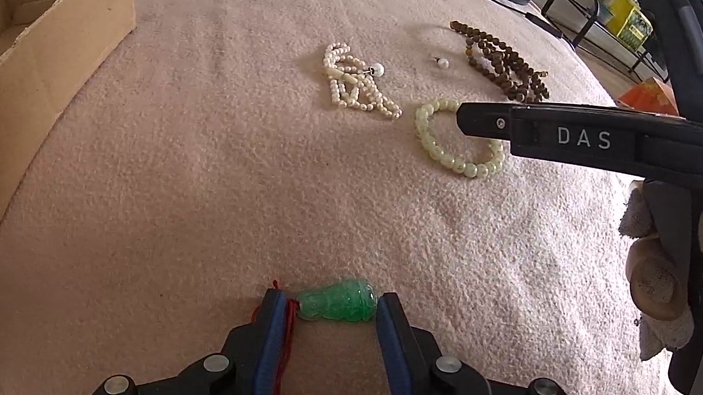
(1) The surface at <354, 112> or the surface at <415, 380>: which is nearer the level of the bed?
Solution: surface at <354, 112>
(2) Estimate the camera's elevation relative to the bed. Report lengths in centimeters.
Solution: 12.2
